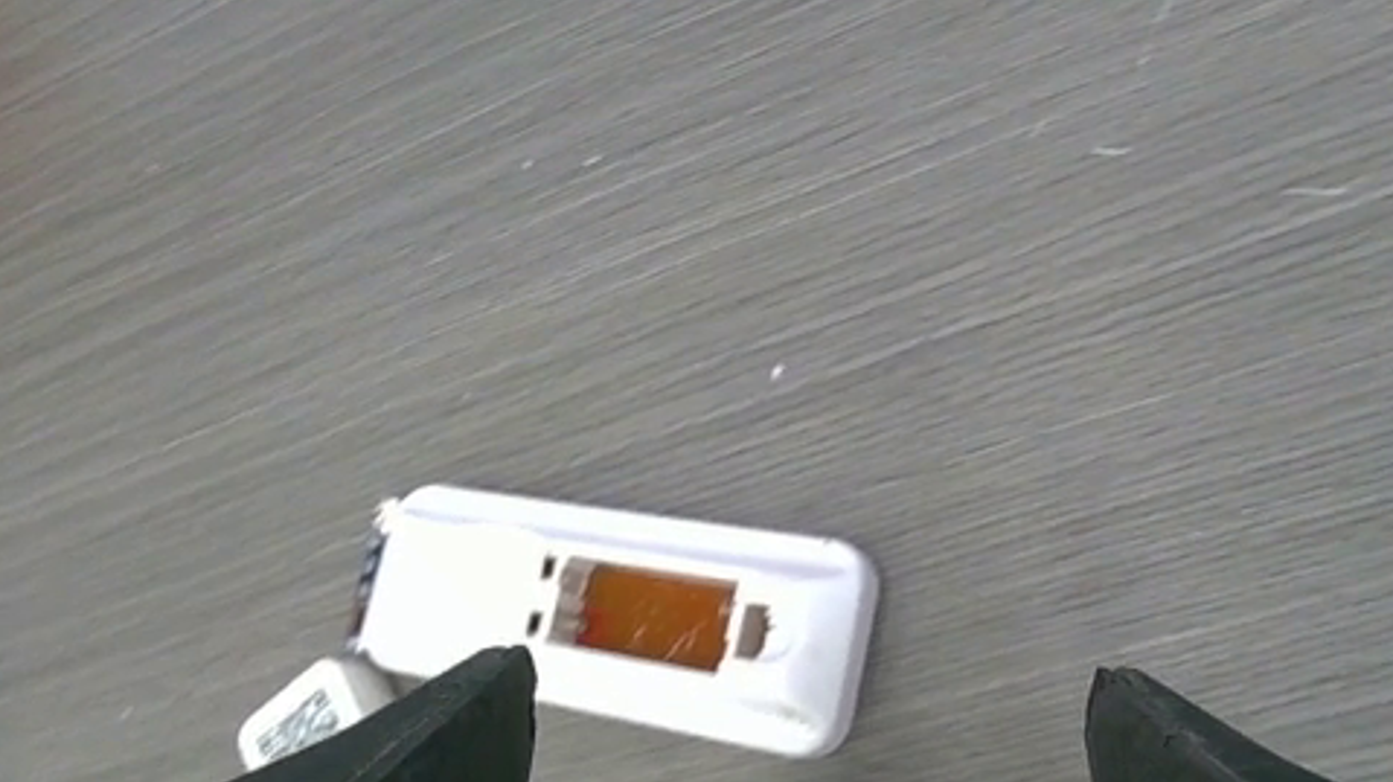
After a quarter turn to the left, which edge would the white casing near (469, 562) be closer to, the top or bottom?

bottom

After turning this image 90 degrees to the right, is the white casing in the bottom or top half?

top

